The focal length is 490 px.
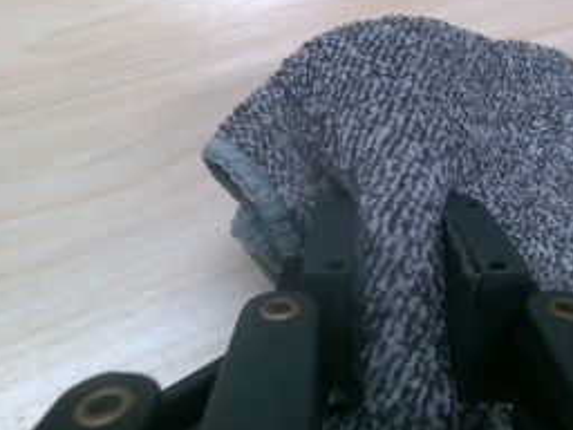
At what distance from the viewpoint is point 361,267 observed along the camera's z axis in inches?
2.98

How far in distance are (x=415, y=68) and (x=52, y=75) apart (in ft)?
0.457

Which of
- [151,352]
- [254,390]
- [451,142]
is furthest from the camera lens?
[151,352]

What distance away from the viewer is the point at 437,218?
0.077 metres

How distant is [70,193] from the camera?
0.533 feet

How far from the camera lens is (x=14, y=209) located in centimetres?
16.0

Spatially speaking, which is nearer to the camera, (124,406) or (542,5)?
(124,406)

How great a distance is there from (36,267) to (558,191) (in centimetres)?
14.3

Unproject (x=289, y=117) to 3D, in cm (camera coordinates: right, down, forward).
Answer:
(0.1, -1.8, 8.9)

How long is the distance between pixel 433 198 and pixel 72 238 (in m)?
0.119

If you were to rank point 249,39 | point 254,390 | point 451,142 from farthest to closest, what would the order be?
point 249,39 > point 451,142 > point 254,390

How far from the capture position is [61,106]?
0.572 feet

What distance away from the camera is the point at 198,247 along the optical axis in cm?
15.8

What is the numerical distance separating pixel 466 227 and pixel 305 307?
2.9 cm

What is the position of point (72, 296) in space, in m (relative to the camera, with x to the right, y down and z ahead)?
(-0.061, 0.024, 0.150)

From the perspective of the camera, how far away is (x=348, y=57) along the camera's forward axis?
0.297 ft

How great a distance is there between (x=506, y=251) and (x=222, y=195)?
0.112 m

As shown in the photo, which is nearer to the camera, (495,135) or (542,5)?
(495,135)

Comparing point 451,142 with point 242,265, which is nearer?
point 451,142

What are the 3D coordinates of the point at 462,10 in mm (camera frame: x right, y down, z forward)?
(78, -91, 205)

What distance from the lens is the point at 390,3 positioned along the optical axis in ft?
0.667

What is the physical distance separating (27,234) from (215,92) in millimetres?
76

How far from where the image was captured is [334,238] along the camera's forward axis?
2.89 inches
